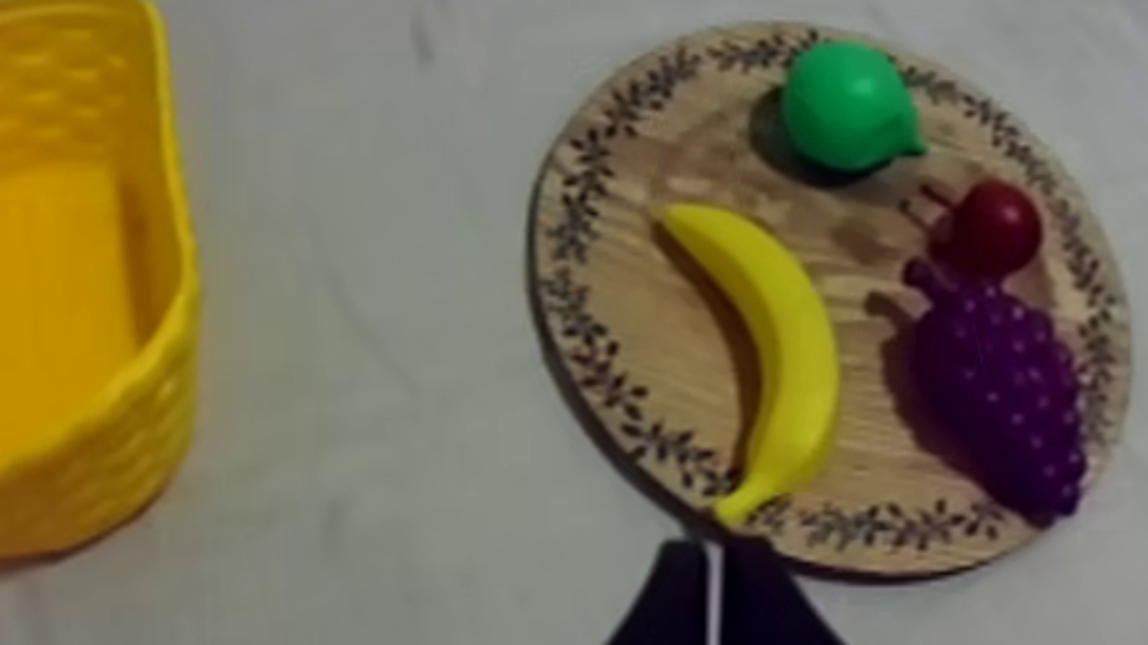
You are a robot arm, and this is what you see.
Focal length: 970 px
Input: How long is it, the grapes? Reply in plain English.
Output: I'd say 4.2 in.
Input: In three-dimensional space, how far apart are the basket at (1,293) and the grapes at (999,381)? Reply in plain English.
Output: approx 18.6 in
